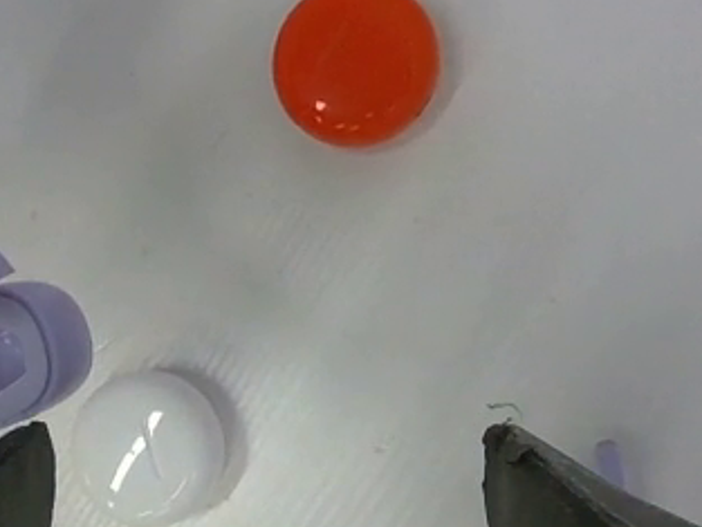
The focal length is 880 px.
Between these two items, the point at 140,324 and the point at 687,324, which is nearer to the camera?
the point at 687,324

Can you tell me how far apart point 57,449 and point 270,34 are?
0.154m

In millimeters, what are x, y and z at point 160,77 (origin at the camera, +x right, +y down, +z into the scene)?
(-63, -61, 290)

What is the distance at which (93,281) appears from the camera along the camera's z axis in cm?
28.8

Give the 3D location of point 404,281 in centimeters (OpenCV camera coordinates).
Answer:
(1.6, 0.6, 27.0)

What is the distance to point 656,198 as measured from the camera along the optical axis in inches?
10.23

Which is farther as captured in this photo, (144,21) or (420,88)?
(144,21)

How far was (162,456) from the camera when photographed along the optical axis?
0.258m

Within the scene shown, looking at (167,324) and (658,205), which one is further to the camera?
(167,324)

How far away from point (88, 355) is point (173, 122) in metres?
0.168

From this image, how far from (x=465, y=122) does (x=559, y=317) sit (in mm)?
65

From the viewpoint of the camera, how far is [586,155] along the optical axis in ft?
0.867

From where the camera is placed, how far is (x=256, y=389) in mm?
275

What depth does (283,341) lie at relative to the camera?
275 mm

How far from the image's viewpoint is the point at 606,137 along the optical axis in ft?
0.866

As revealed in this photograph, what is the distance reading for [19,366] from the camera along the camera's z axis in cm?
12.1

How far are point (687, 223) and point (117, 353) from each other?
17.9 centimetres

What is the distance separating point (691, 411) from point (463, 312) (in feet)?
0.229

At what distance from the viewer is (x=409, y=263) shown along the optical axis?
10.65 inches

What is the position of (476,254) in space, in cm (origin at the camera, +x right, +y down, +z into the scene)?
(3.7, -0.2, 26.7)

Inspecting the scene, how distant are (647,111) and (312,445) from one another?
13.9 cm
